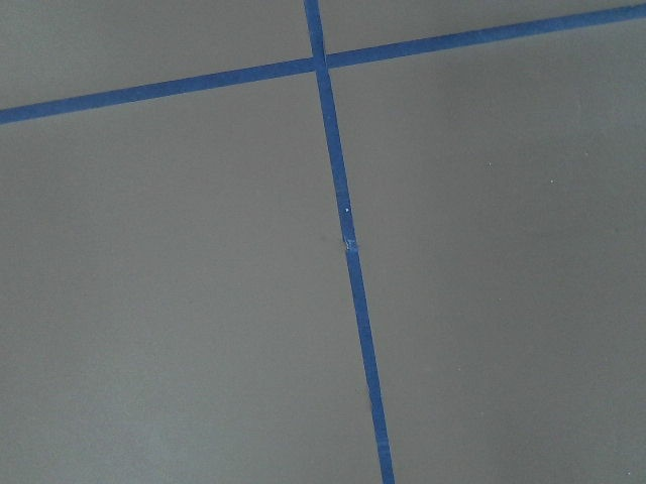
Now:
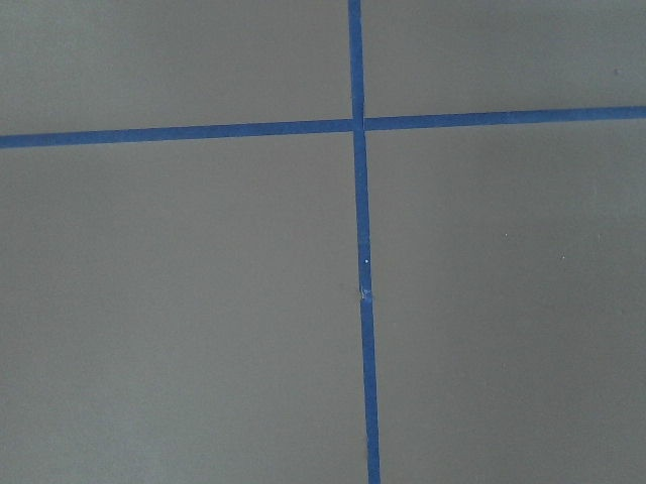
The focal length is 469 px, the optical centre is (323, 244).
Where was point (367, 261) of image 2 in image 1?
[348, 210]
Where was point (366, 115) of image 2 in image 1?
[327, 51]
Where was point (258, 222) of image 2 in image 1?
[227, 181]
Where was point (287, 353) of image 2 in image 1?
[275, 314]
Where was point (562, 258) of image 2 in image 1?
[550, 181]
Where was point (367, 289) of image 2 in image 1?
[351, 239]
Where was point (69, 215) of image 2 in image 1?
[24, 198]
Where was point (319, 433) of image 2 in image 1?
[319, 390]
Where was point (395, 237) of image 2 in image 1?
[373, 180]
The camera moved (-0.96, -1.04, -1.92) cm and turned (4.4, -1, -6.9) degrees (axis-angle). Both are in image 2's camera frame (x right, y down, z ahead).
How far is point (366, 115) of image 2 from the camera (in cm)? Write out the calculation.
Match in image 1: (327, 51)
Lens distortion: small
With the camera's turn undone = (327, 51) rotated by (-4.4, 1, 6.9) degrees = (355, 94)
Parallax in y = 94 − 115 = -21 px
Pixels from centre = 94 − 244 = -150 px
Depth = (focal length × move down − pixels from centre × move ahead) / parallax = (469 × (-1.04) − (-150) × (-1.92)) / (-21) = (-487.76 − 288) / (-21) = -775.76 / (-21) = 36.9 cm
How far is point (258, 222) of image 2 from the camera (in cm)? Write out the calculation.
Match in image 1: (227, 181)
Lens distortion: small
With the camera's turn undone = (227, 181) rotated by (-4.4, 1, 6.9) degrees = (242, 207)
Parallax in x = 242 − 258 = -16 px
Pixels from centre = 242 − 323 = -81 px
Depth = (focal length × move right − pixels from centre × move ahead) / parallax = (469 × (-0.96) − (-81) × (-1.92)) / (-16) = (-450.24 − 155.52) / (-16) = -605.76 / (-16) = 37.9 cm
